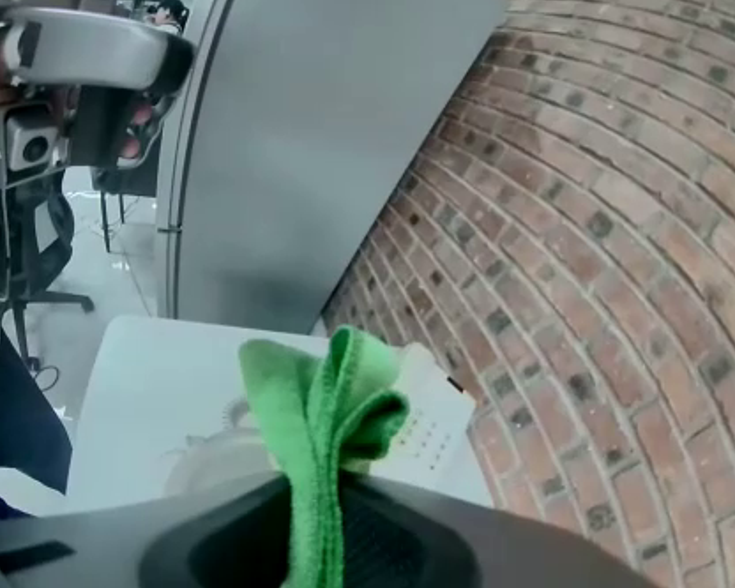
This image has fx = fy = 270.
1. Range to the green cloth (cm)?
8.3cm
